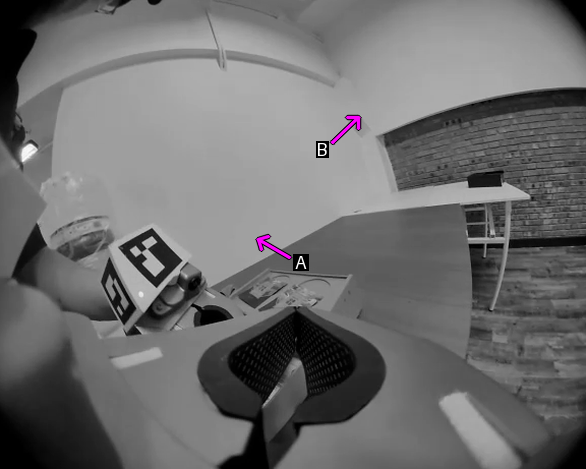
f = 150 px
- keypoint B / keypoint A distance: 141.8cm.
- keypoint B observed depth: 116.5cm.
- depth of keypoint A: 77.1cm.
